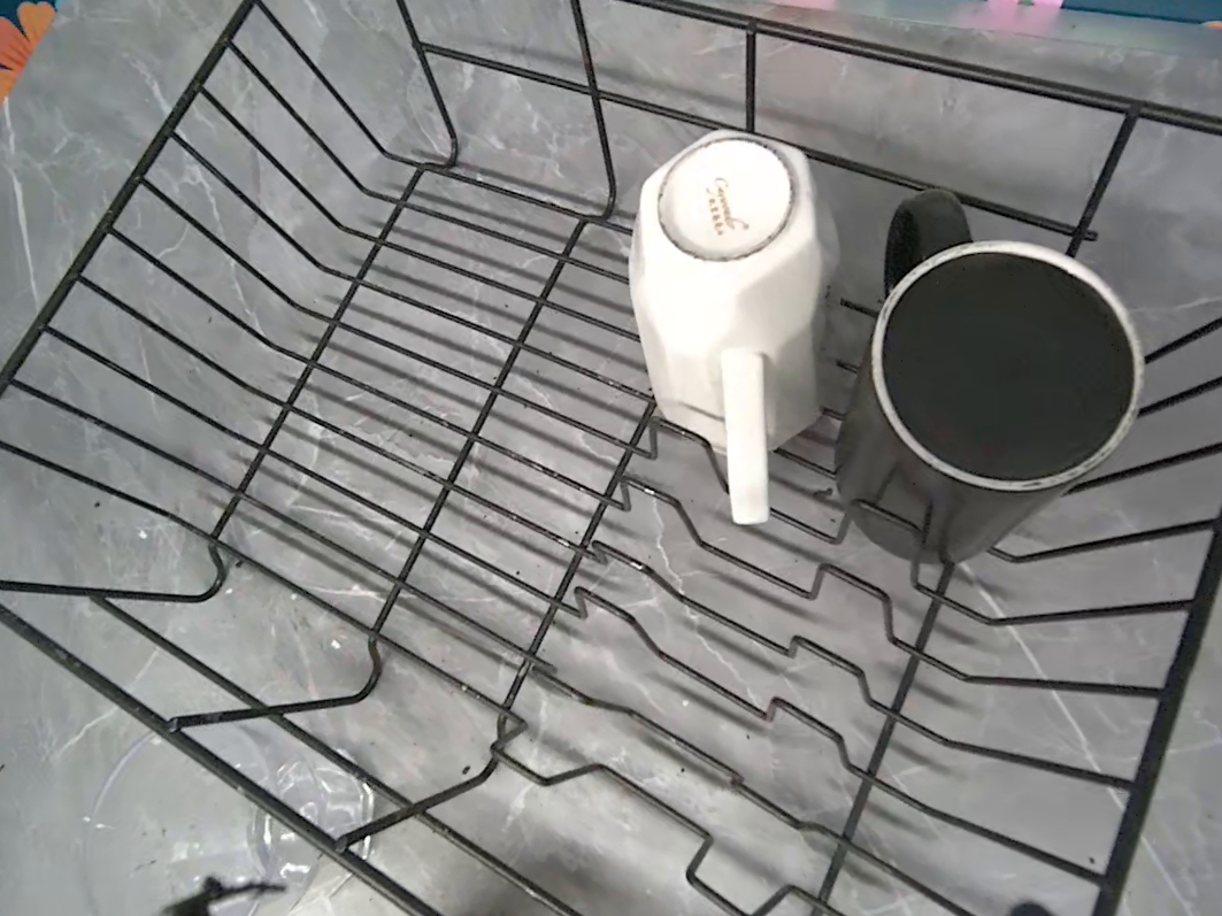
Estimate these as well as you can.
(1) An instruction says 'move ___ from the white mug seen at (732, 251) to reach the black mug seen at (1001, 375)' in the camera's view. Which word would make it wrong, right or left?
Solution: left
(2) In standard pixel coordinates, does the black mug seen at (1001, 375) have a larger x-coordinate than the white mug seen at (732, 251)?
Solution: yes
